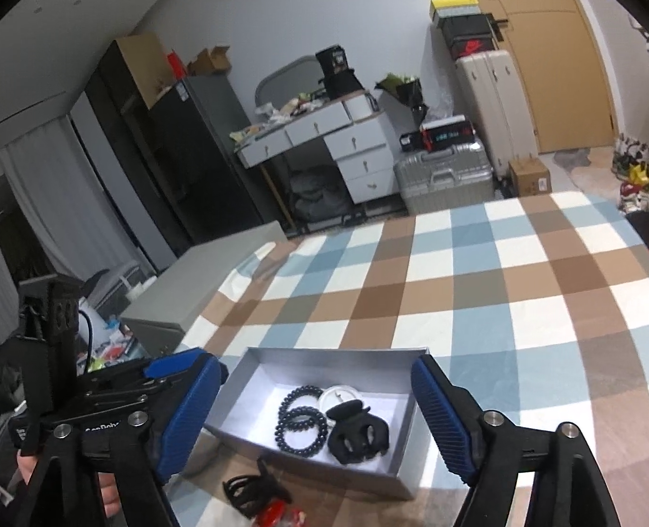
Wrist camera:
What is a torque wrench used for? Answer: It tightens a bolt or nut to a specific, set amount of torque.
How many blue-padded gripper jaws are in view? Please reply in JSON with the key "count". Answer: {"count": 2}
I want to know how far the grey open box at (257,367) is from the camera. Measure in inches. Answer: 11.4 in.
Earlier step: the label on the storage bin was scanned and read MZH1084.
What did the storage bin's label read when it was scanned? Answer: The storage bin's label read MZH1084.
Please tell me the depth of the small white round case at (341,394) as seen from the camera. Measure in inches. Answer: 9.8 in.
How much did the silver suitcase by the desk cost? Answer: Can't tell from a photo.
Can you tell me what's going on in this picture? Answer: A gripper with blue pads reaches over a checked surface towards an open grey box of small black and white items, in a room with a white desk, suitcases and a dark cabinet.
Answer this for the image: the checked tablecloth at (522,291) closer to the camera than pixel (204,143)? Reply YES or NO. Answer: YES.
